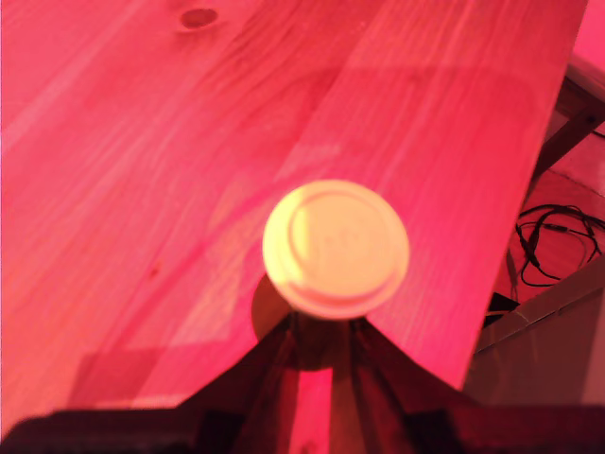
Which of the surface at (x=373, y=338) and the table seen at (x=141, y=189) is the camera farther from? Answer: table seen at (x=141, y=189)
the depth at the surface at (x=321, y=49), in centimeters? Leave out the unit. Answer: 18.1
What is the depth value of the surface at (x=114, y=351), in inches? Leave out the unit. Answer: 5.0
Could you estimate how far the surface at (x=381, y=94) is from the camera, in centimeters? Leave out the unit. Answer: 17.5
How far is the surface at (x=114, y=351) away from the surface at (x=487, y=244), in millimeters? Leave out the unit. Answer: 128
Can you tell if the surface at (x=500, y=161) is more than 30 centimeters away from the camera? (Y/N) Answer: N
